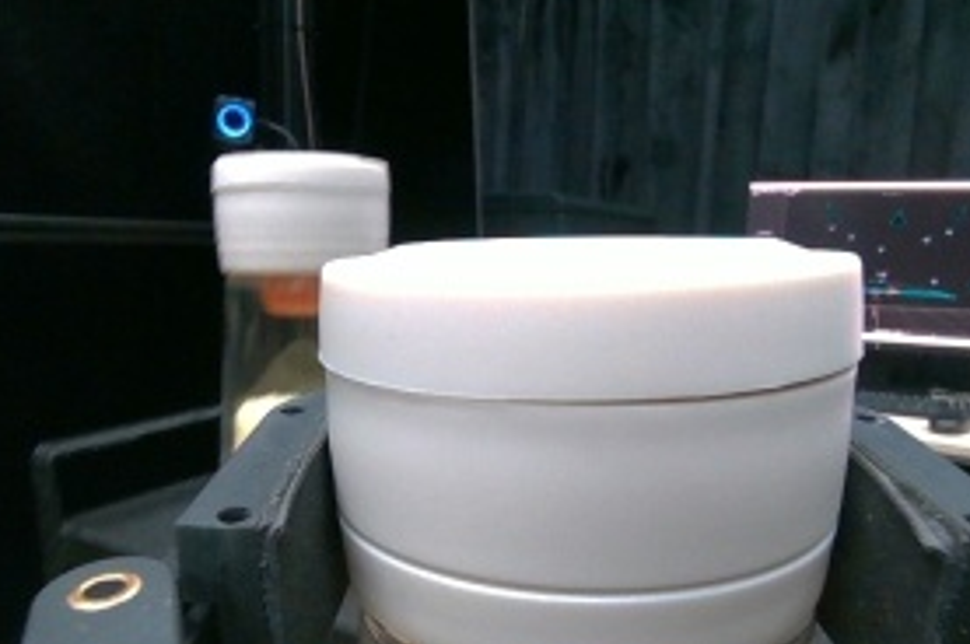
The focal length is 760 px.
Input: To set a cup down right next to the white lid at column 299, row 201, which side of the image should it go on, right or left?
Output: left
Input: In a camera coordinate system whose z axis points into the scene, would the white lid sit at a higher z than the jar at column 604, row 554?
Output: yes
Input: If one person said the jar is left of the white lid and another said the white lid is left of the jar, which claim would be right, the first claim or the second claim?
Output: the second claim
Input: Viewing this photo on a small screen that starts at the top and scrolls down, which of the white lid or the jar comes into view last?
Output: the jar
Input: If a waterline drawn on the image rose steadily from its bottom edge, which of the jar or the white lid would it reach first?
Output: the jar
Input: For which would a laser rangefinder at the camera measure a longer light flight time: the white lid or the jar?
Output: the white lid
